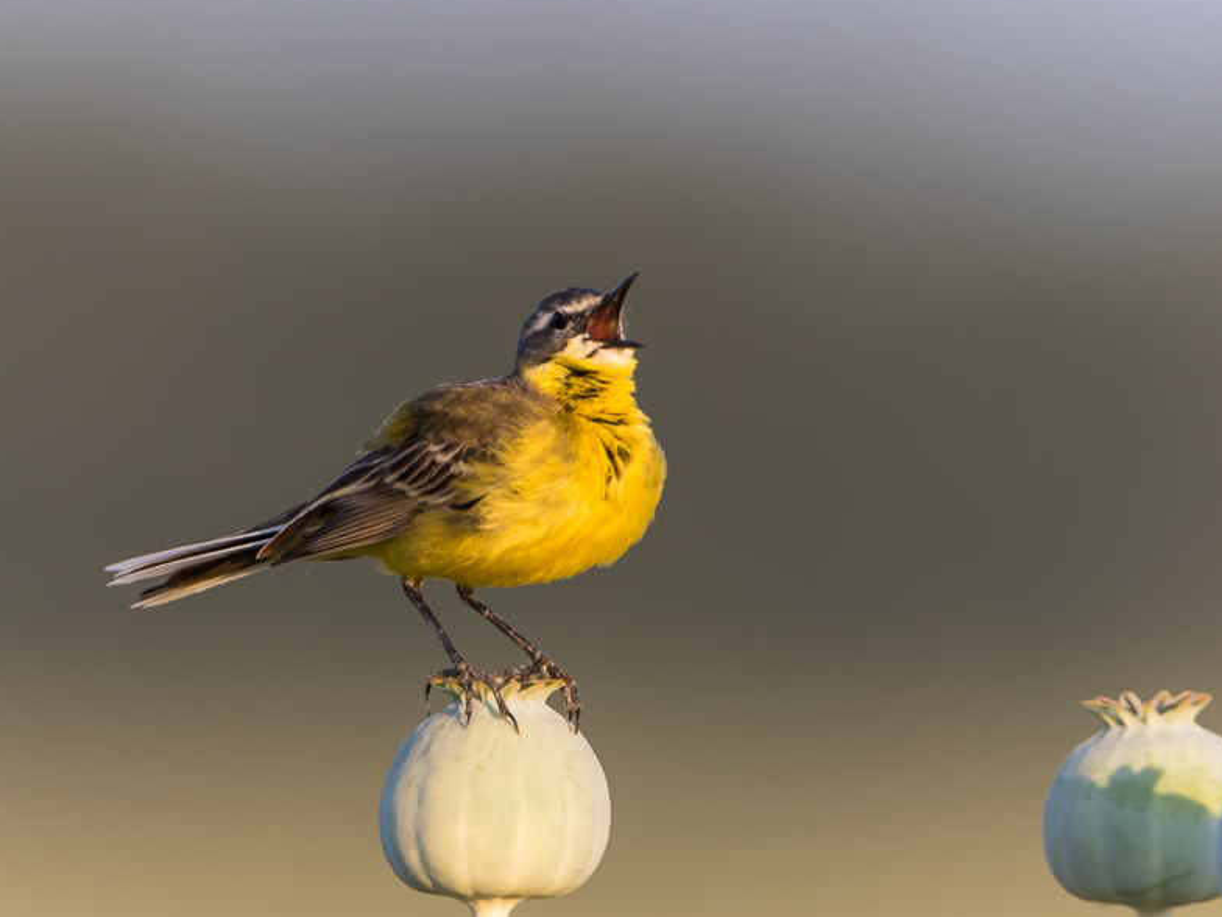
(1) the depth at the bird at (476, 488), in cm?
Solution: About 55.7 centimetres
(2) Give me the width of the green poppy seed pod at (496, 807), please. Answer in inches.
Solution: About 1.5 inches
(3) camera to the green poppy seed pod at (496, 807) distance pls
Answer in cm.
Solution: About 39.4 centimetres
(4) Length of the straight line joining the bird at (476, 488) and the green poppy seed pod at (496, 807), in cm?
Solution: About 17.4 centimetres
